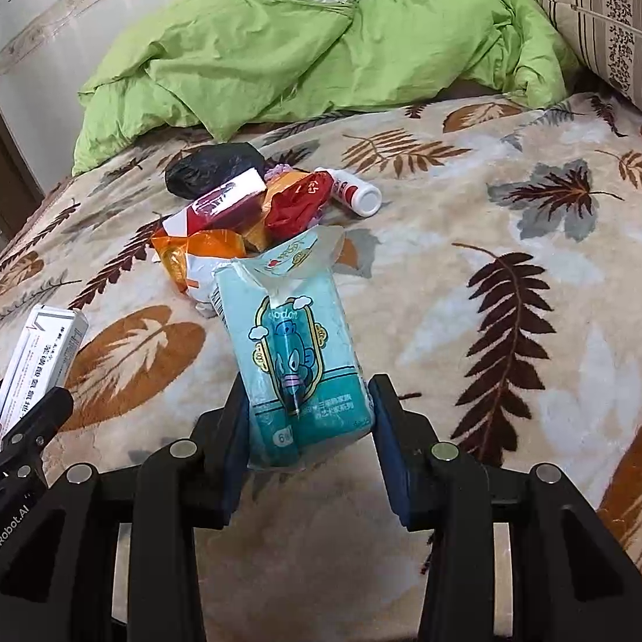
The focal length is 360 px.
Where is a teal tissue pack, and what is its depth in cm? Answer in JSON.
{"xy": [279, 304], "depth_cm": 11.1}
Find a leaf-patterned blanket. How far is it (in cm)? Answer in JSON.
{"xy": [553, 286], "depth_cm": 20.5}
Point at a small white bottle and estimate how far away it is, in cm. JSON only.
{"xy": [353, 192], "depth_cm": 31.1}
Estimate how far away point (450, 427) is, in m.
0.162
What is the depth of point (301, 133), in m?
0.523
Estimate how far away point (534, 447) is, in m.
0.139
